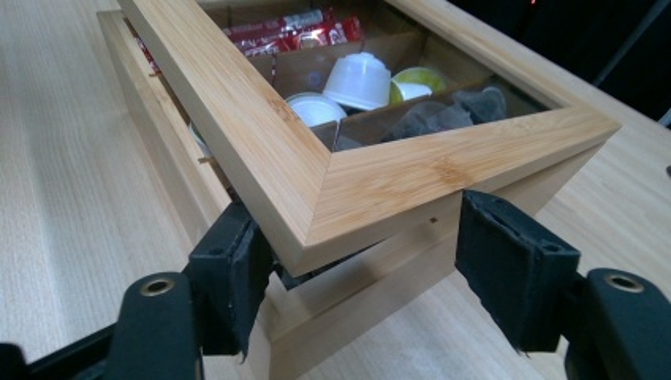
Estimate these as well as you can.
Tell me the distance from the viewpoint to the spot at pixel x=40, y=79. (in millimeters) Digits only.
268

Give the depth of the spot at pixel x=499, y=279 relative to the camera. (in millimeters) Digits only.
77

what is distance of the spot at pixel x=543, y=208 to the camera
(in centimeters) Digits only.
26.9

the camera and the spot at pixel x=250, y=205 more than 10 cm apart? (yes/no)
No

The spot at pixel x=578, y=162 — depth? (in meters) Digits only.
0.199

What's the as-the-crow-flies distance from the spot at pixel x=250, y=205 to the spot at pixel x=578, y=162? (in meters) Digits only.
0.199

